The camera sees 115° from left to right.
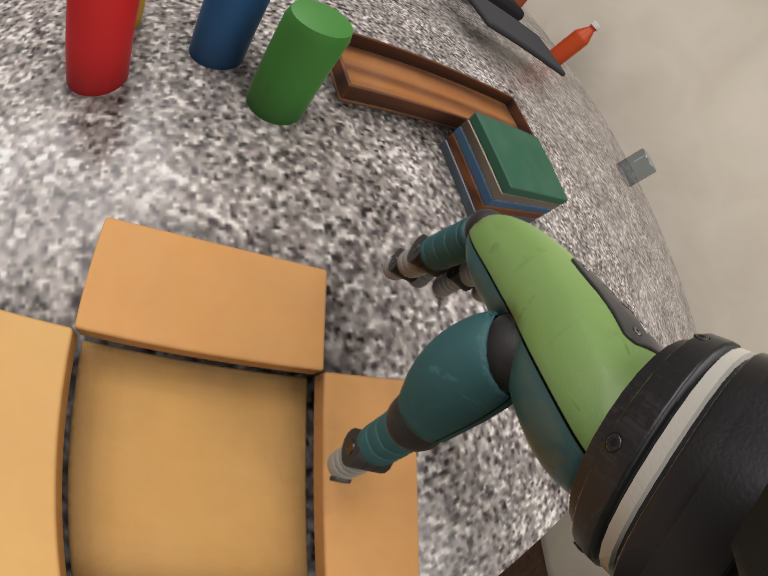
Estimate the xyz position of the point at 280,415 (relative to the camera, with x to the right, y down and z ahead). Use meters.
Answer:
(-0.057, 0.071, 0.198)

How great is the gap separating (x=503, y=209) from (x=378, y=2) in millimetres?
388

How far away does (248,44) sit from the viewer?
0.26m

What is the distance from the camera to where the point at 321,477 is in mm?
177

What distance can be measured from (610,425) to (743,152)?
1.51 m

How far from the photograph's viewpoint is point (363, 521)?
17.6 cm

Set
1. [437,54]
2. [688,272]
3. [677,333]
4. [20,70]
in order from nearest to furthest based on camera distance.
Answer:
1. [20,70]
2. [437,54]
3. [677,333]
4. [688,272]

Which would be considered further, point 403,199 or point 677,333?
point 677,333

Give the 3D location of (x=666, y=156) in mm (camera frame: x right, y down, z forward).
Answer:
(1052, -490, 1090)

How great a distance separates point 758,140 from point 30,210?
1.68m

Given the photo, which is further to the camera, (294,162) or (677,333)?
(677,333)

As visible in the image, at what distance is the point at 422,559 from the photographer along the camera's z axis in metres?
0.21

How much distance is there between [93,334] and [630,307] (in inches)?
27.31

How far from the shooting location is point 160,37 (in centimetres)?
23.9

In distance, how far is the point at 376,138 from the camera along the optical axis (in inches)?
13.14

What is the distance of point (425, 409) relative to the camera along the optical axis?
108 mm

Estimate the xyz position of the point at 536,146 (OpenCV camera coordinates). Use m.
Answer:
(0.176, -0.163, 0.395)

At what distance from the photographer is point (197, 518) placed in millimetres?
152

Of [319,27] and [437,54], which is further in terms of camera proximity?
[437,54]

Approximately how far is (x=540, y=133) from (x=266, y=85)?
0.51 m

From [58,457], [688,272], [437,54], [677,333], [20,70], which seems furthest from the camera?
[688,272]

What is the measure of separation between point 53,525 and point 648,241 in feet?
3.58

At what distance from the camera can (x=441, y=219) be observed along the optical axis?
341 millimetres
